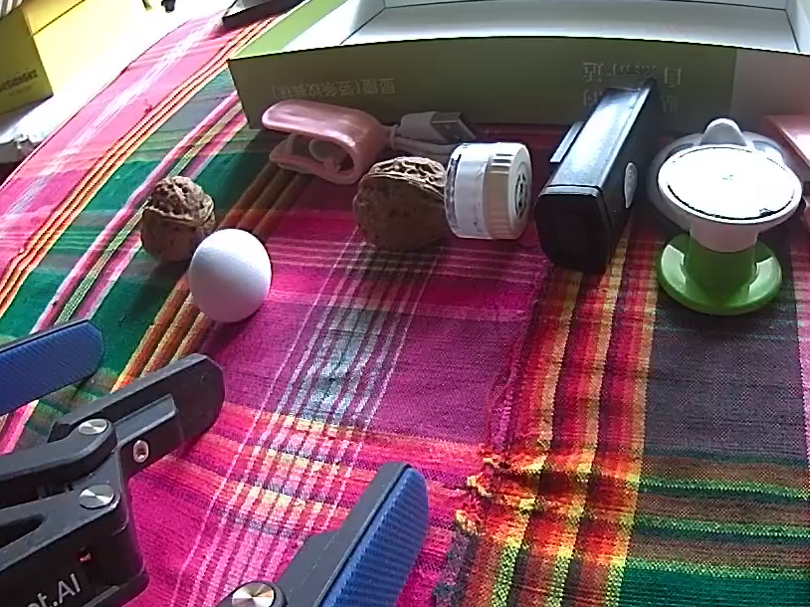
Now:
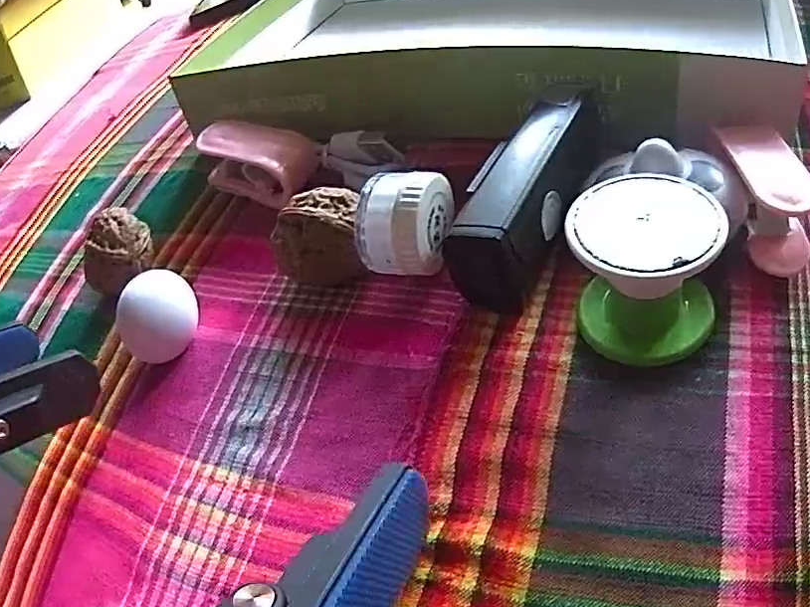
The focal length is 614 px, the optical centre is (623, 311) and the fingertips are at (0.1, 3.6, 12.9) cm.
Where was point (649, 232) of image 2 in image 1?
[735, 188]
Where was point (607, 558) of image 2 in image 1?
[707, 481]
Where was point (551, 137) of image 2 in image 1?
[628, 115]
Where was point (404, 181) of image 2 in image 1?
[492, 149]
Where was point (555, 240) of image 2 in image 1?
[632, 208]
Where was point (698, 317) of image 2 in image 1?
[768, 274]
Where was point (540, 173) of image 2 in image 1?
[623, 144]
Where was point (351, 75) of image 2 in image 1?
[419, 61]
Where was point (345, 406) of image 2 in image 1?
[435, 356]
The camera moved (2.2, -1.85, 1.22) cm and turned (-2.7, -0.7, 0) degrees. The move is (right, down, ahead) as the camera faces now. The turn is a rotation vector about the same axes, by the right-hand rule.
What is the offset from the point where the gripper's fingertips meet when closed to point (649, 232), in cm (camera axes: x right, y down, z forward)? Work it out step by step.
Same point in image 1: (735, 188)
Lens distortion: small
With the camera's turn undone = (735, 188) rotated by (2.7, 0.7, 0) degrees = (744, 157)
Shift in x = 744 - 649 = 95 px
Pixels from centre = 744 - 623 = 121 px
Depth = (focal length * move right - pixels from centre * move ahead) / shift = (614 * 2.2 - 121 * 1.22) / 95 = (1350.8 - 147.62) / 95 = 1203.18 / 95 = 12.7 cm
Right of the camera = (x - centre x) * depth / focal length = (649 - 623) * 12.7 / 614 = 0.5 cm
Down from the camera = (y - centre y) * depth / focal length = (232 - 311) * 12.7 / 614 = -1.6 cm
Offset = (right, down, depth) - fingertips = (0.5, -1.6, 12.7) - (0.1, 3.6, 12.9) = (0.4, -5.2, -0.2) cm
Would the fingertips close on that exact spot? no
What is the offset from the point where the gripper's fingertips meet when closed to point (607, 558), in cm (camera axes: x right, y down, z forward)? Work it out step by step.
Same point in image 1: (707, 481)
Lens distortion: small
With the camera's turn undone = (707, 481) rotated by (2.7, 0.7, 0) degrees = (714, 450)
Shift in y = 450 - 558 = -108 px
Pixels from centre = 450 - 311 = 139 px
Depth = (focal length * move down - pixels from centre * move ahead) / shift = (614 * (-1.85) - 139 * 1.22) / (-108) = (-1135.9 - 169.58) / (-108) = -1305.48 / (-108) = 12.1 cm
Right of the camera: about -0.3 cm
Down from the camera: about 5.2 cm
Offset = (right, down, depth) - fingertips = (-0.3, 5.2, 12.1) - (0.1, 3.6, 12.9) = (-0.4, 1.6, -0.8) cm
Would the fingertips close on that exact spot? maybe
